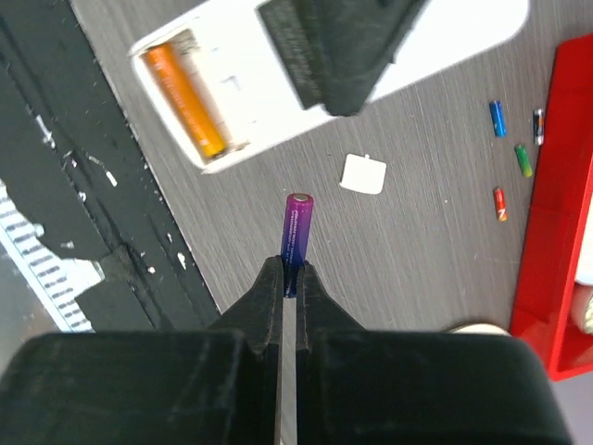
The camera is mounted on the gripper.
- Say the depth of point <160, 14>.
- 29.1 cm
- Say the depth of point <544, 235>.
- 46.1 cm
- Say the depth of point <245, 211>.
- 35.2 cm
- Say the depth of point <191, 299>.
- 35.4 cm
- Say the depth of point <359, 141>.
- 37.6 cm
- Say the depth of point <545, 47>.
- 43.2 cm
